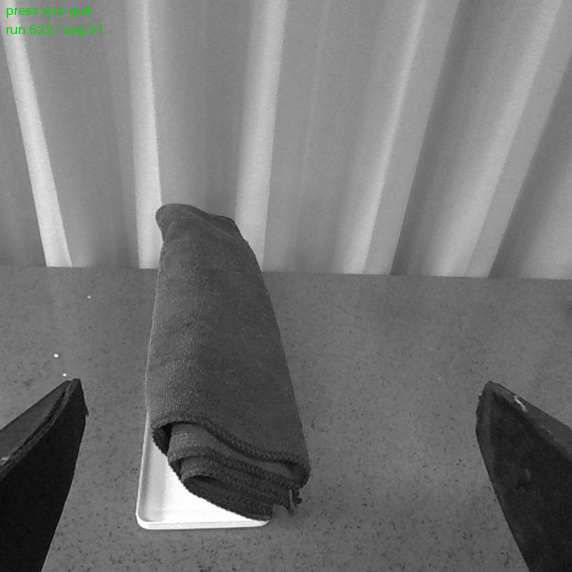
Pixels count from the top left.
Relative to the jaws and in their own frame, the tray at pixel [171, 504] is 5.6 cm to the left, 26.9 cm down and 17.8 cm forward.
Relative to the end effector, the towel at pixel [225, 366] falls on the left.
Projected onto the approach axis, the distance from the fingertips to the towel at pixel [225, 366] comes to 17.9 cm.
